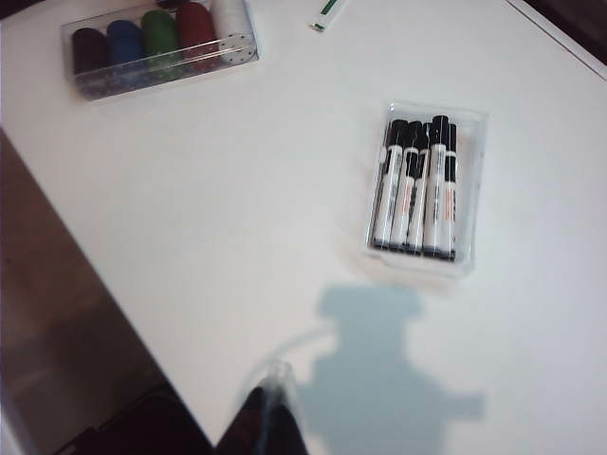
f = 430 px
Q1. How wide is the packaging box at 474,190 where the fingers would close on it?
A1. ~104 mm

